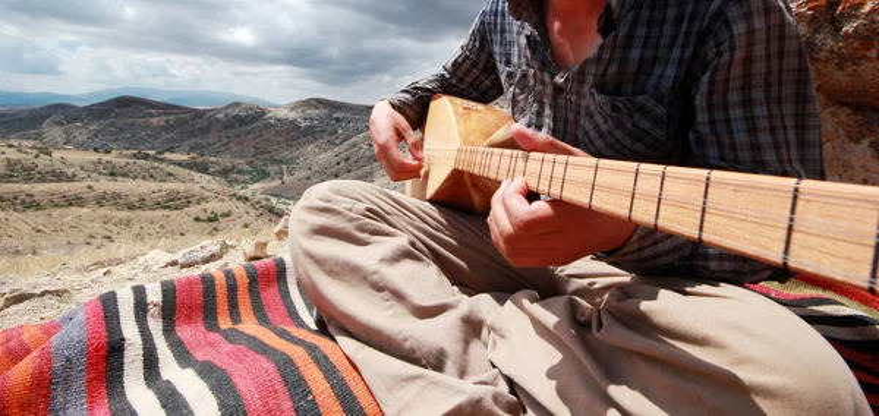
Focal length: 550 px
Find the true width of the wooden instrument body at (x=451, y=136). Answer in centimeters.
21.7 cm

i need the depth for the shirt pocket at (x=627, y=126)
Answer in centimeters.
81.7 cm

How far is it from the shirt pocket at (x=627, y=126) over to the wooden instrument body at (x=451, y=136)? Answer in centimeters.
42.5 cm

